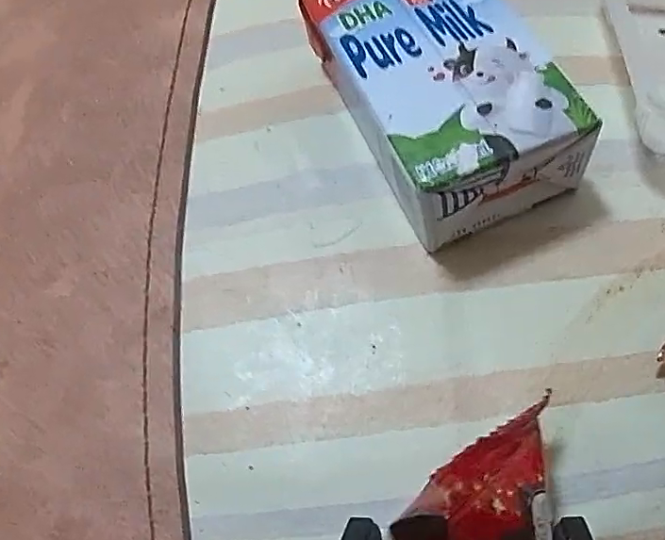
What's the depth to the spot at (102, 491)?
17.4 cm

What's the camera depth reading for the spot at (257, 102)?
21.7 cm

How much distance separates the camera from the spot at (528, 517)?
10.2 cm

